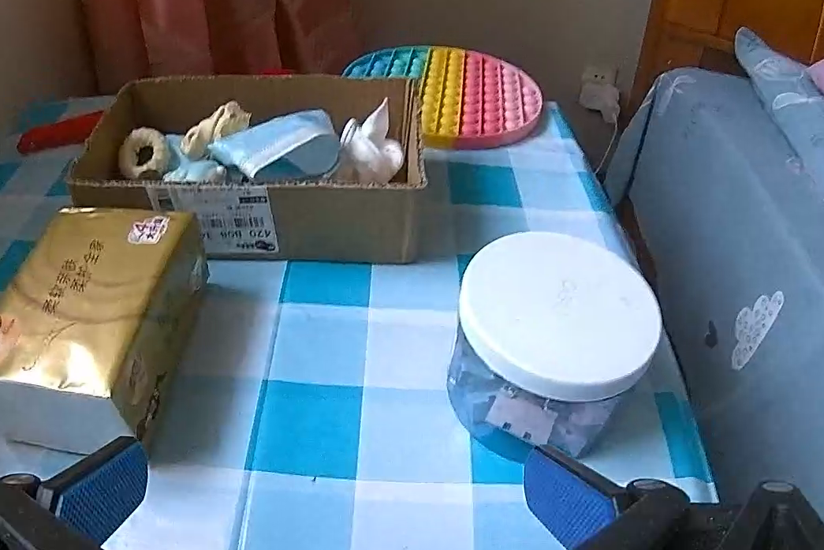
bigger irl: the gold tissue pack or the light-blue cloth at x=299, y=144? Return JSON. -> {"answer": "gold tissue pack"}
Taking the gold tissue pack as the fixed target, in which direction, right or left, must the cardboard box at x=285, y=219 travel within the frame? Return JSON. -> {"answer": "left"}
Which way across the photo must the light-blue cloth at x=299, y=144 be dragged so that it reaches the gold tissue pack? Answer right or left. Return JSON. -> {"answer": "left"}
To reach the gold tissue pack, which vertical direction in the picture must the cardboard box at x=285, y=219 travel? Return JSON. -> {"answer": "down"}
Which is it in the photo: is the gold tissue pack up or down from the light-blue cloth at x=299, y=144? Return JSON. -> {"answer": "down"}
